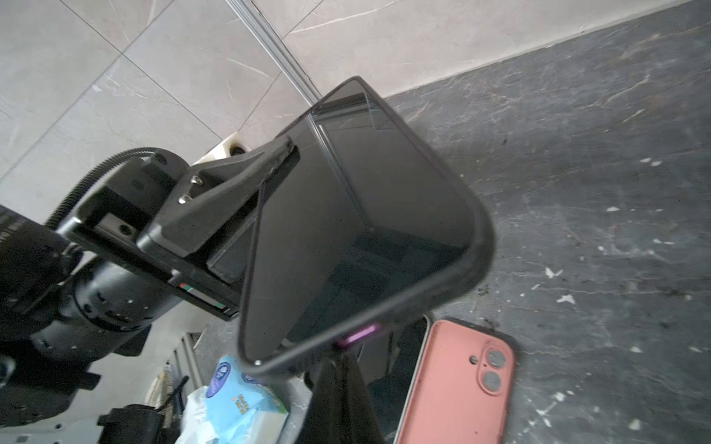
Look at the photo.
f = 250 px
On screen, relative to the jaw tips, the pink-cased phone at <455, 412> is lower.
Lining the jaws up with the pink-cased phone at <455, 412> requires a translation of 10 centimeters to the right and 15 centimeters down.
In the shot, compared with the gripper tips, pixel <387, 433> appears lower.
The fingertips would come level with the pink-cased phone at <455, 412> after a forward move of 7 centimeters.
